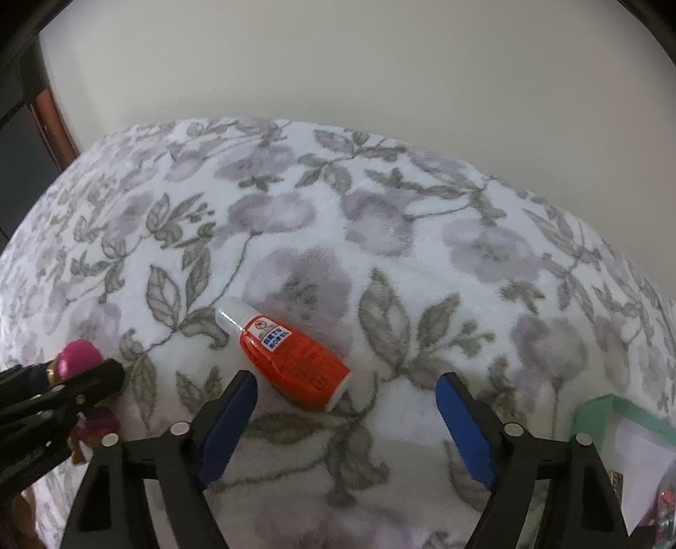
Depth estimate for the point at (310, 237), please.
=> 171 mm
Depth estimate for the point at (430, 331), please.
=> 134 mm
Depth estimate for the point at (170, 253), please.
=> 170 mm
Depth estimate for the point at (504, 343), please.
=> 128 mm
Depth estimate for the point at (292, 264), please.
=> 159 mm
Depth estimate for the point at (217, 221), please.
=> 185 mm
